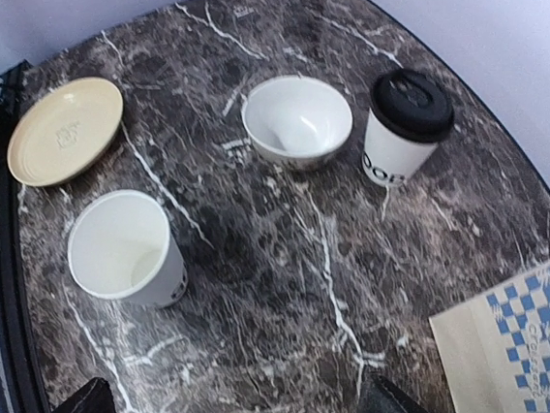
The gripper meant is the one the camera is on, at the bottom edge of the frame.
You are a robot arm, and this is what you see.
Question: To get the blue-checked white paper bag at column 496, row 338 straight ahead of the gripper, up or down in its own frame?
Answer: Move down.

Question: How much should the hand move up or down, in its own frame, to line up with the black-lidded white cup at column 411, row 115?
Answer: You'd move 0.069 m up.

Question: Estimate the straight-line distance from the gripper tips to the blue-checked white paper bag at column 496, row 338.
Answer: It measures 0.224 m.

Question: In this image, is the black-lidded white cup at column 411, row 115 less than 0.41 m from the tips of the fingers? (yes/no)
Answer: Yes

